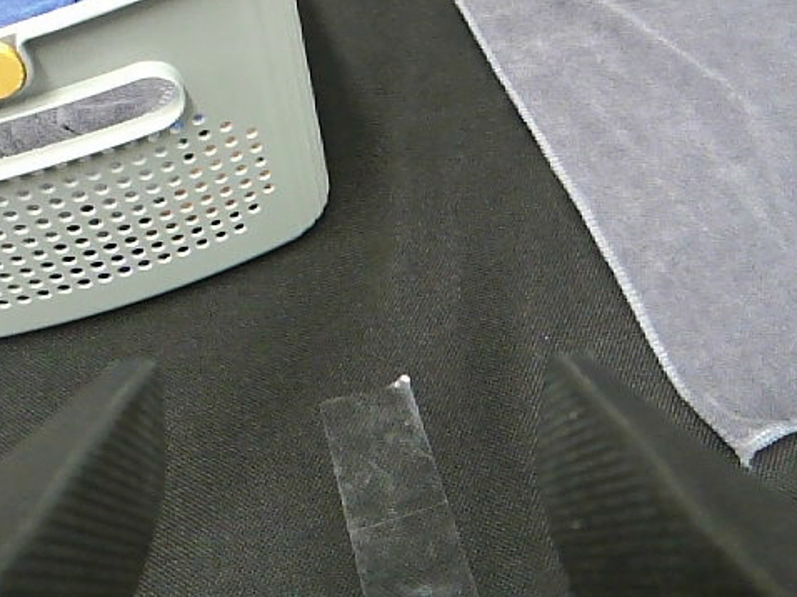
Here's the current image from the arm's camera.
the tape strip seen at (395, 504) forward separation from the fingertips along the gripper's pointing direction (cm): 19
the tape strip seen at (395, 504) side relative to gripper (left/right): right
